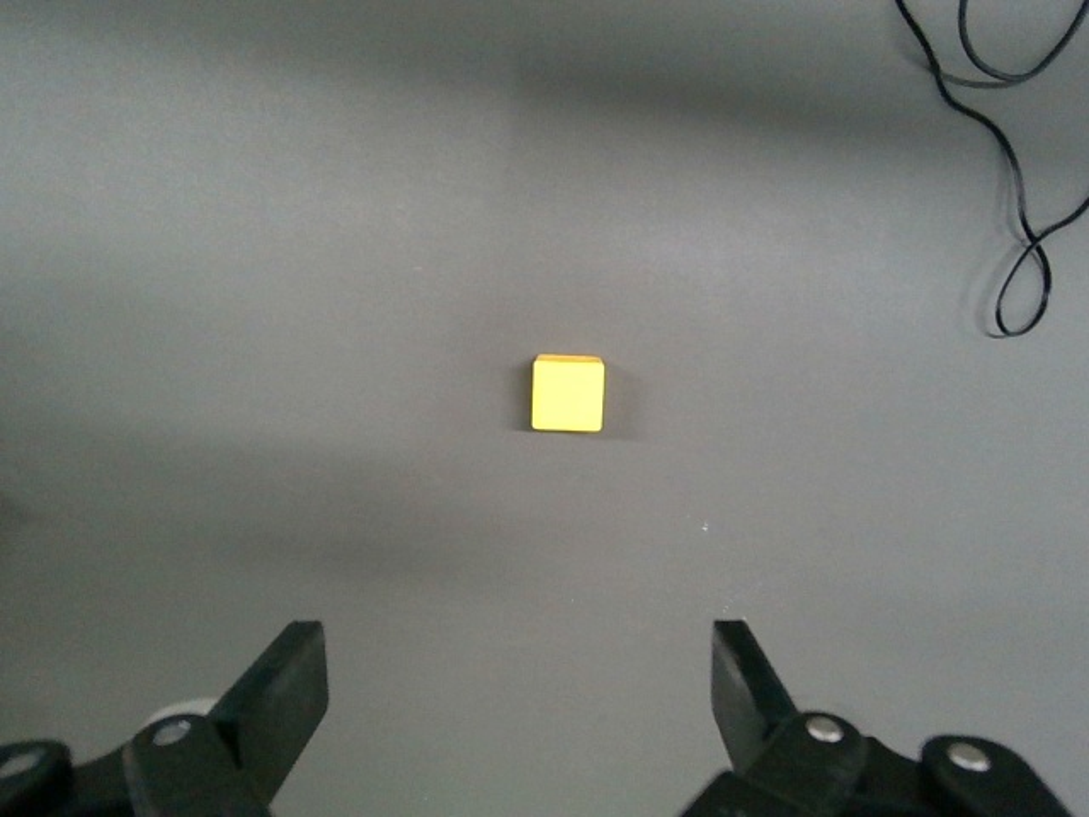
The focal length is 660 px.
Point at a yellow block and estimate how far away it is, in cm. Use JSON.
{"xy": [569, 382], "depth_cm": 47.0}
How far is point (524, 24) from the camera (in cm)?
48.2
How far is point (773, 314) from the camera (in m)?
0.514
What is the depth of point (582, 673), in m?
0.568
